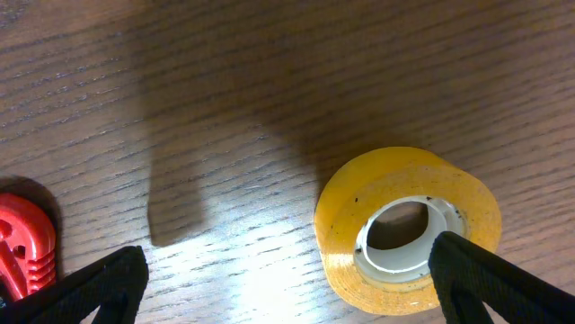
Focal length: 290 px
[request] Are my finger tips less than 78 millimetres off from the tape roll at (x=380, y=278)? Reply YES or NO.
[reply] YES
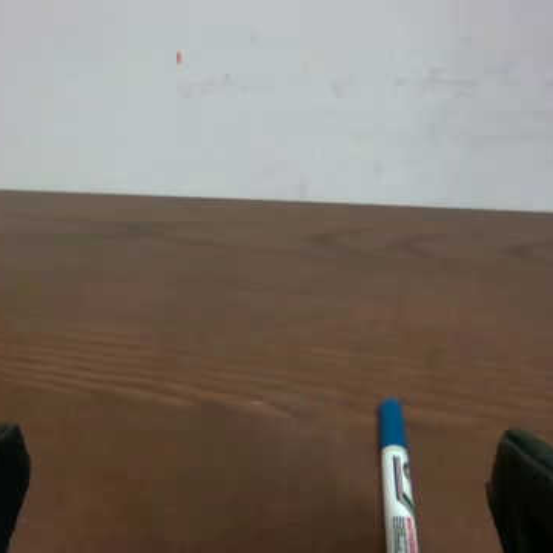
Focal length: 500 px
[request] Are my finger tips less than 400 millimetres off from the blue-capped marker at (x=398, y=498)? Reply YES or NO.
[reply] YES
